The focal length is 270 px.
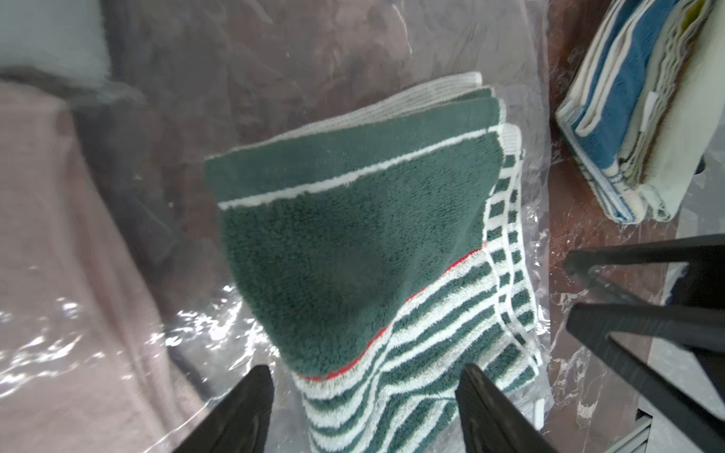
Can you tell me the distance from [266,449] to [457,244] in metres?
0.159

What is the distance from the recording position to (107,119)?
10.8 cm

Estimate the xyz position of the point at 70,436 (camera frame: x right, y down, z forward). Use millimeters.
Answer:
(-108, 72, 100)

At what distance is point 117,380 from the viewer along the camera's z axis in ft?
0.359

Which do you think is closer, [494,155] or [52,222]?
[52,222]

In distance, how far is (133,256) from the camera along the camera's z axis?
118 millimetres

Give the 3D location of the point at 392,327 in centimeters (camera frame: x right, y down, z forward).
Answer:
(1.7, 5.2, 14.7)

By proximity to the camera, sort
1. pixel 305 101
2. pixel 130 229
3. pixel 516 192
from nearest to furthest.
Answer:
pixel 130 229 → pixel 305 101 → pixel 516 192

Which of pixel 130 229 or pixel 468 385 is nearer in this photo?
pixel 468 385

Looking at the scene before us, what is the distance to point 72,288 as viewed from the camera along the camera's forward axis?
0.100 metres

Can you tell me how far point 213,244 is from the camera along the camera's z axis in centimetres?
13.1

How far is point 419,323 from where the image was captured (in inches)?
6.17

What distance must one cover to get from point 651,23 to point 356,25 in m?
0.283

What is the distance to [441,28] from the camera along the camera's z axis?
0.176 metres

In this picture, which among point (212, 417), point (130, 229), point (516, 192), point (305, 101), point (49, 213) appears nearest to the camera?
point (212, 417)

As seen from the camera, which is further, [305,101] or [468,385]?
[305,101]

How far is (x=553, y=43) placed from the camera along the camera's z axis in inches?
9.03

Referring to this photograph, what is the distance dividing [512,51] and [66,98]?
26.6 centimetres

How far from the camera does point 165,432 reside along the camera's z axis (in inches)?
4.79

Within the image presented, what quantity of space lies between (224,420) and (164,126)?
11.1 cm

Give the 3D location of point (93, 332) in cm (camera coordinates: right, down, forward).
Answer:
(-10.5, 3.9, 10.5)

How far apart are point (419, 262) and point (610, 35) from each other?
274 mm

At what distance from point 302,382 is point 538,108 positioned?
0.266 m
